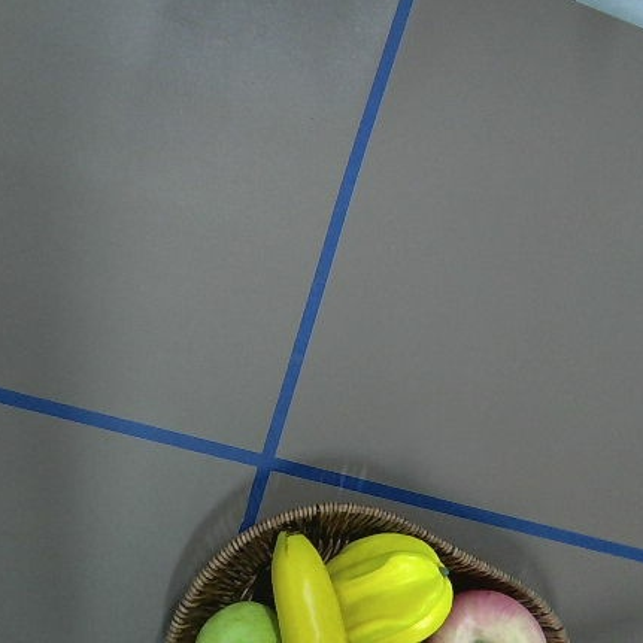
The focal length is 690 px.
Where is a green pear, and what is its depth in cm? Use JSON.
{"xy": [245, 621], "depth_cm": 44.7}
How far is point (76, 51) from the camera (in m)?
0.470
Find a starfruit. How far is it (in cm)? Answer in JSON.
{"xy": [391, 579], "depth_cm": 44.1}
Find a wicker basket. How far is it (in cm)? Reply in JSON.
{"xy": [234, 576], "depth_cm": 48.2}
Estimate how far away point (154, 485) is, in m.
0.487
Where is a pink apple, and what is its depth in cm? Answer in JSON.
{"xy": [487, 616], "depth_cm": 46.1}
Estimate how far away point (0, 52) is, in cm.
46.2
